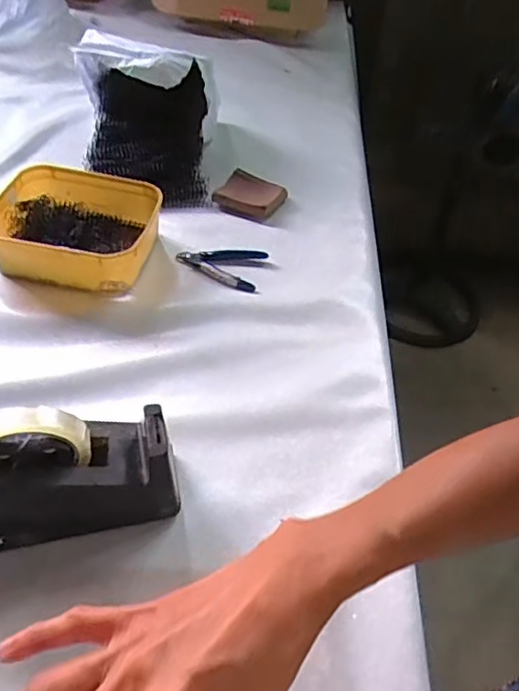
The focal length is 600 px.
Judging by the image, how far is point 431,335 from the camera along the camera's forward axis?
1914 mm

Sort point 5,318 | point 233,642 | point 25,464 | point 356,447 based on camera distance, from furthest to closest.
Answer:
point 5,318 → point 356,447 → point 25,464 → point 233,642

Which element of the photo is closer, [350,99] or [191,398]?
[191,398]

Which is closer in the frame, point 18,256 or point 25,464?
point 25,464

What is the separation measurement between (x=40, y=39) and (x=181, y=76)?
0.499 metres

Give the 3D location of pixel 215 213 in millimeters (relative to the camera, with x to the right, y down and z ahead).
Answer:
(-64, -194, 877)

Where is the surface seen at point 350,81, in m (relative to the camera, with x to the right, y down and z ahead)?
(0.192, -0.558, 1.242)

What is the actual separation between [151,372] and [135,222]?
27.6 centimetres

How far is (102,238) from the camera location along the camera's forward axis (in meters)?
0.792

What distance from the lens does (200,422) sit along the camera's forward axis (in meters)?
0.634

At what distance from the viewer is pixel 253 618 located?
0.859 ft

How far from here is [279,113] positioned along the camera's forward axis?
105.6 centimetres

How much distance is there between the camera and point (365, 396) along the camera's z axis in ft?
2.176

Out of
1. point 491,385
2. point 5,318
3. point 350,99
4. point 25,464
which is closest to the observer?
point 25,464

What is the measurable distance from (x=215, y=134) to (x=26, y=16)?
52.1 centimetres

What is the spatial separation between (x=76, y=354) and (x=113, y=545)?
0.769ft

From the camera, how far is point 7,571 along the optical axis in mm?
510

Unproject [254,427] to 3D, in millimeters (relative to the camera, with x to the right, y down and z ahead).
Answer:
(-5, 85, 633)

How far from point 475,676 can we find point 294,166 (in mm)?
1143

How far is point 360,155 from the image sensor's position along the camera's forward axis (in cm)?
106.4

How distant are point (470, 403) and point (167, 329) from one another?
1.294 m

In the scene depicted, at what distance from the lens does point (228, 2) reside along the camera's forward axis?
135.8 cm

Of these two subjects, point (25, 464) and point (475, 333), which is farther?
point (475, 333)
